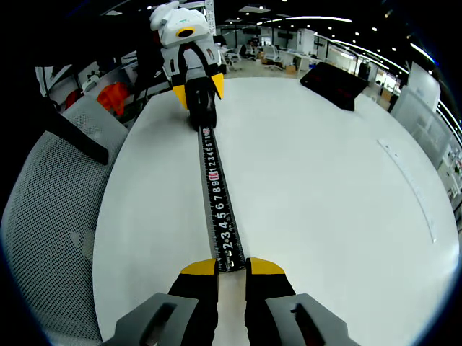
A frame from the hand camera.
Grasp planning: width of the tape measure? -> 2.7 cm
